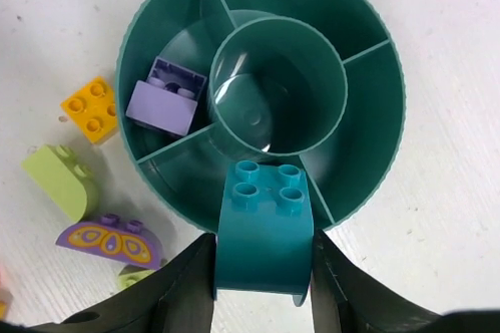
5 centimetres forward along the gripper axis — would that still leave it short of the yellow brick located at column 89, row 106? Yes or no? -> yes
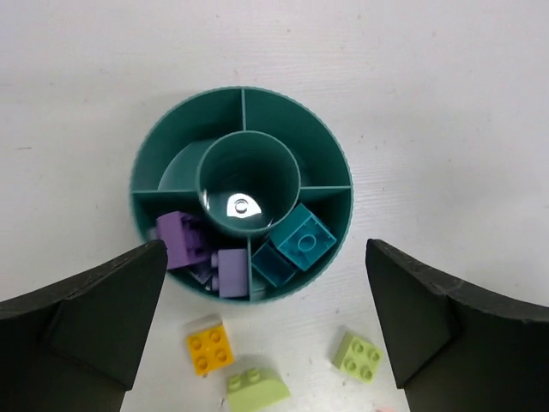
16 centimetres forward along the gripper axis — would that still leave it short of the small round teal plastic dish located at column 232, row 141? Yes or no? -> no
